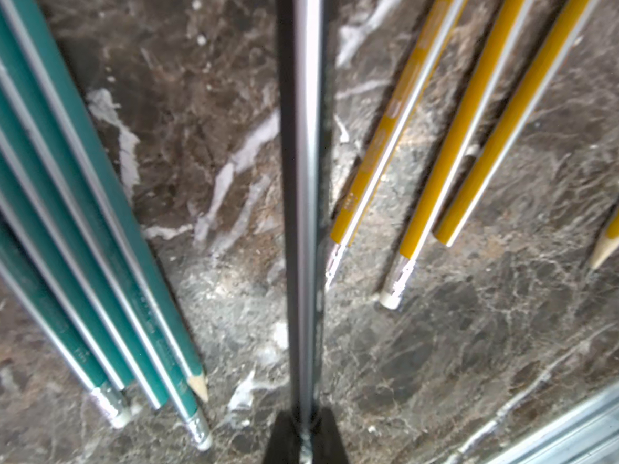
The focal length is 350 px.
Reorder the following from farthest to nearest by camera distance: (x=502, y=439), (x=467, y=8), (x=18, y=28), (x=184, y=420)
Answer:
(x=502, y=439) → (x=184, y=420) → (x=467, y=8) → (x=18, y=28)

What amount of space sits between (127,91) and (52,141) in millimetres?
21

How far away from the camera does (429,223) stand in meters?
0.113

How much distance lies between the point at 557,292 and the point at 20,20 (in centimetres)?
19.2

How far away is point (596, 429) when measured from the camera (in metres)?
0.202

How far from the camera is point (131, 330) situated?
11.2 centimetres

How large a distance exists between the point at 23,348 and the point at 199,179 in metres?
0.079

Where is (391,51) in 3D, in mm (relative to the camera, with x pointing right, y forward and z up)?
(22, 95, 46)

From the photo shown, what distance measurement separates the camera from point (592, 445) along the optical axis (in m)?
0.209

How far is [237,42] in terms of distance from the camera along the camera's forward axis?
8.7 cm

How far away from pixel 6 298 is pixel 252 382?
0.276 feet

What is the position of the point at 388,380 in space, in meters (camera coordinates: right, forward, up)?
(0.034, 0.152, -0.059)

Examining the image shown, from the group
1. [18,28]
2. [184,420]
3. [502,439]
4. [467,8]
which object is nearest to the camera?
[18,28]

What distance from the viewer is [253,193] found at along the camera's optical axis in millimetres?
105

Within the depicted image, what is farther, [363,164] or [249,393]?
[249,393]

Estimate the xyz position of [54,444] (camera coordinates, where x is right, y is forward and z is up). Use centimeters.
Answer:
(-9.6, 13.2, -7.5)

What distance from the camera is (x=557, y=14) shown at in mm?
100

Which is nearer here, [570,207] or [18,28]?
[18,28]

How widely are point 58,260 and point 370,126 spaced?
95 mm

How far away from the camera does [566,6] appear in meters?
0.097

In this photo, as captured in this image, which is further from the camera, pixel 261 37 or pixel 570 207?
pixel 570 207

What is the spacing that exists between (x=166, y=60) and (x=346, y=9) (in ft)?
0.152

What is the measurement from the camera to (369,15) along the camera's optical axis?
0.297ft
